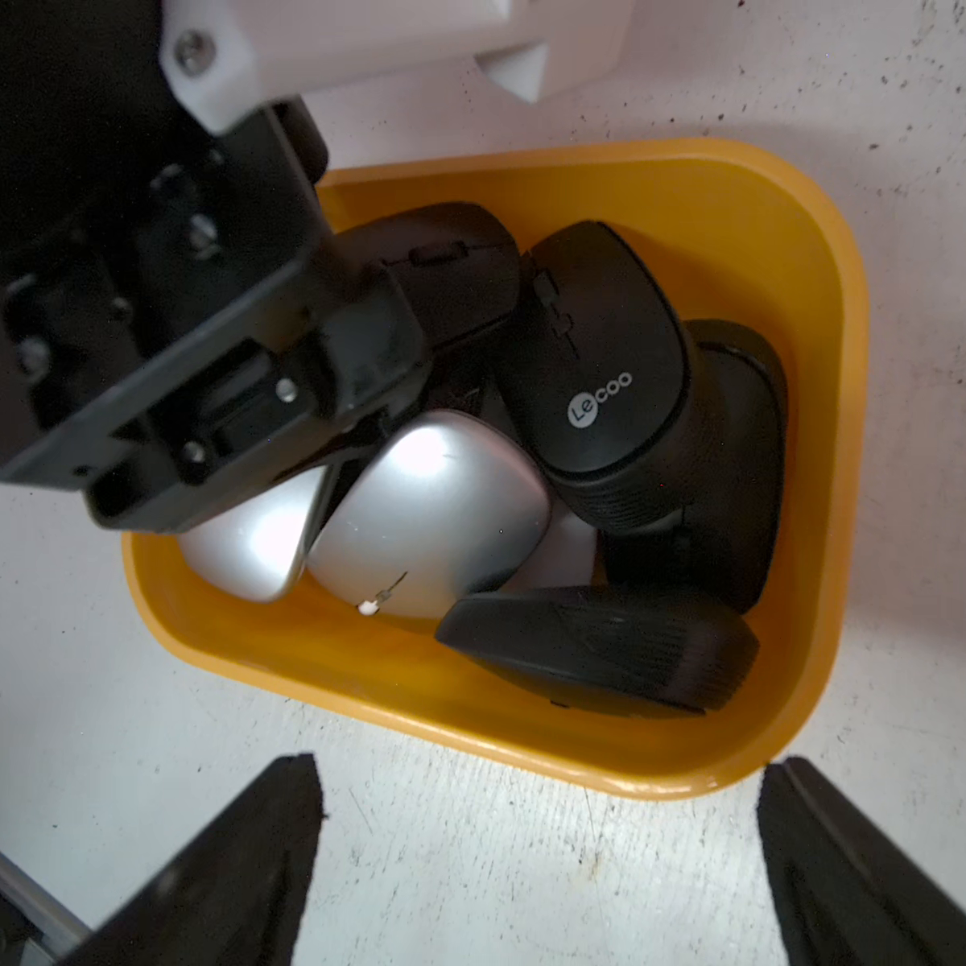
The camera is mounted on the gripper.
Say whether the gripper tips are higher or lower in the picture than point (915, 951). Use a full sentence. The gripper tips are higher in the picture.
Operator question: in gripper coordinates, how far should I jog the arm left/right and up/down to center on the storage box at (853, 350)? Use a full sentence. It's 72 mm to the right and 56 mm up in the gripper's frame.
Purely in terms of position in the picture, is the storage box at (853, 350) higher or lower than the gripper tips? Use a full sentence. In the picture, the storage box at (853, 350) appears higher than the gripper tips.
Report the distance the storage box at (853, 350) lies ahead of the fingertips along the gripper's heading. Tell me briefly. About 69 mm along the axis.
